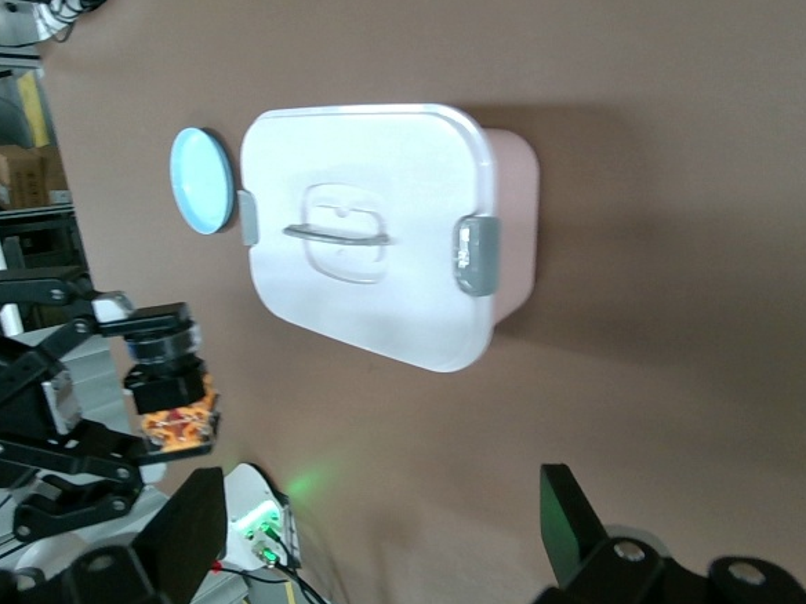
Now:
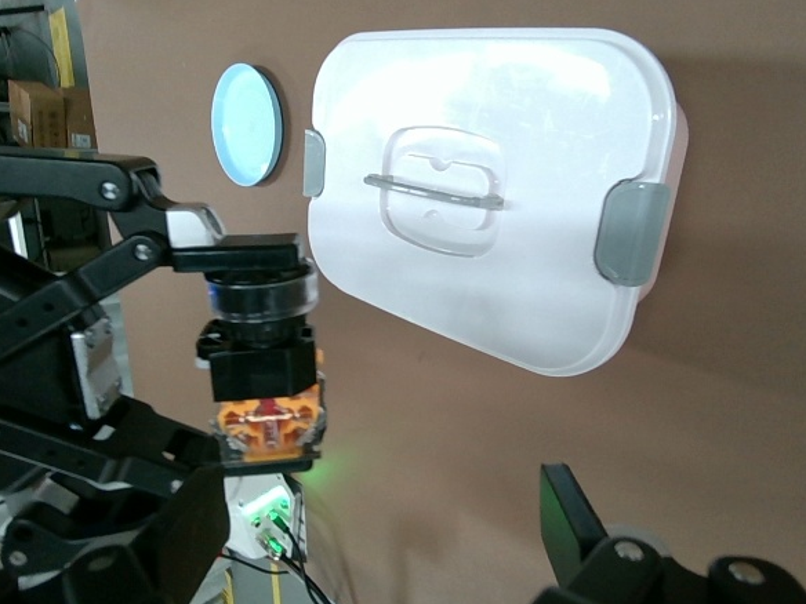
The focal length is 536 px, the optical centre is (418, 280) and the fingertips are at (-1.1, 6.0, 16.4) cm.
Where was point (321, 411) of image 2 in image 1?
[210, 415]
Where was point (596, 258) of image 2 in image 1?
[456, 277]
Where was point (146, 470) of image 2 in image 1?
[101, 464]
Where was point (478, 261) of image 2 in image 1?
[378, 286]
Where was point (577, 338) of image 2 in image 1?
[454, 340]
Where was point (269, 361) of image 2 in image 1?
[169, 386]
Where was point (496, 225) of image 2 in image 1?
[387, 257]
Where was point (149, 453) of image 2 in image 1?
[101, 453]
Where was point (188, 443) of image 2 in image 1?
[130, 447]
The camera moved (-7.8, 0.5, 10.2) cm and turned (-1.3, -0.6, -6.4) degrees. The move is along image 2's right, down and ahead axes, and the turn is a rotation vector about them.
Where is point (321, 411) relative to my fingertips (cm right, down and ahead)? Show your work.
In image 1: (210, 415)
Lens distortion: small
Without the rotation = (210, 415) rotated by (1.3, 0.6, 6.4) degrees = (204, 378)
Shift in x = 204 - 321 = -117 px
Pixels from centre = 204 - 418 = -214 px
Depth = (focal length * move right - pixels from centre * move ahead) / shift = (536 * (-7.8) - (-214) * 10.2) / (-117) = (-4180.8 - (-2182.8)) / (-117) = -1998 / (-117) = 17.1 cm
Right of the camera = (x - centre x) * depth / focal length = (321 - 418) * 17.1 / 536 = -3.1 cm
Down from the camera = (y - centre y) * depth / focal length = (411 - 280) * 17.1 / 536 = 4.2 cm
Offset = (right, down, depth) - fingertips = (-3.1, 4.2, 17.1) - (-1.1, 6.0, 16.4) = (-2.0, -1.8, 0.7) cm
Between the fingers? maybe
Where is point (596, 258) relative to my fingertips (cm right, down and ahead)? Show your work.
In image 1: (456, 277)
Lens distortion: small
Without the rotation = (456, 277) rotated by (1.3, 0.6, 6.4) degrees = (462, 269)
Shift in x = 462 - 596 = -134 px
Pixels from centre = 462 - 418 = 44 px
Depth = (focal length * move right - pixels from centre * move ahead) / shift = (536 * (-7.8) - 44 * 10.2) / (-134) = (-4180.8 - 448.8) / (-134) = -4629.6 / (-134) = 34.5 cm
Right of the camera = (x - centre x) * depth / focal length = (596 - 418) * 34.5 / 536 = 11.5 cm
Down from the camera = (y - centre y) * depth / focal length = (258 - 280) * 34.5 / 536 = -1.4 cm
Offset = (right, down, depth) - fingertips = (11.5, -1.4, 34.5) - (-1.1, 6.0, 16.4) = (12.6, -7.4, 18.1) cm
Between the fingers? no
